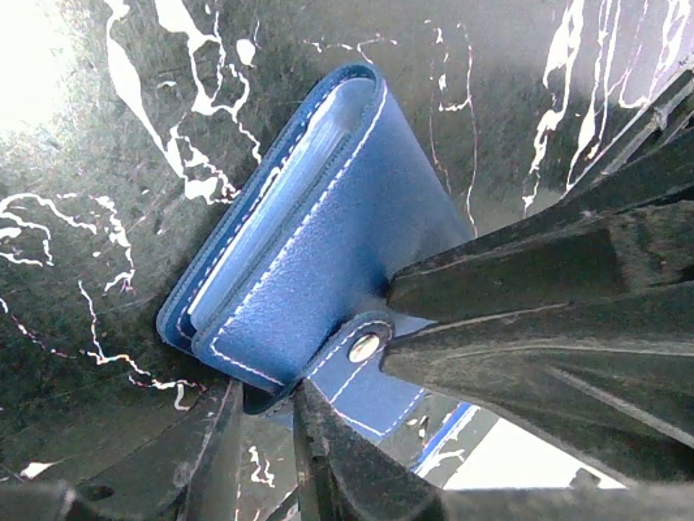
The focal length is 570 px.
I need to move sideways to line up with the blue card holder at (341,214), and the move is 0.018 meters right.
In the photo, the tiny metal stud is found to the right of the gripper.
Moving straight along its axis, the tool tip reaches the level of the tiny metal stud after 0.008 meters.
To be level with the blue card holder, the gripper must still advance 0.017 meters.
